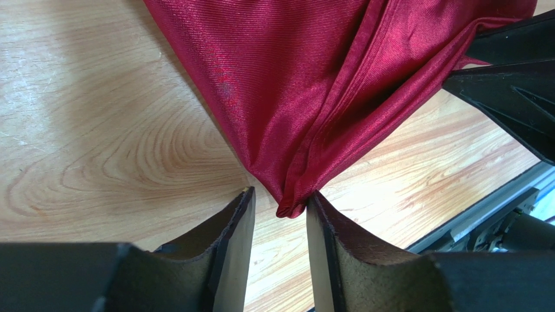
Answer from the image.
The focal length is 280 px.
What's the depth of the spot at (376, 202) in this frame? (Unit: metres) Around 0.226 metres.
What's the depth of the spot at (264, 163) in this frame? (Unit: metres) Around 0.144 metres.
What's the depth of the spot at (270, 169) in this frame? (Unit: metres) Around 0.147 metres.
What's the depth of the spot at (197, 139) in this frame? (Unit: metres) Around 0.126 metres.
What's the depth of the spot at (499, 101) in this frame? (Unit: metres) Around 0.170 metres.
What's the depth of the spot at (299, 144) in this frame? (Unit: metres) Around 0.151 metres.
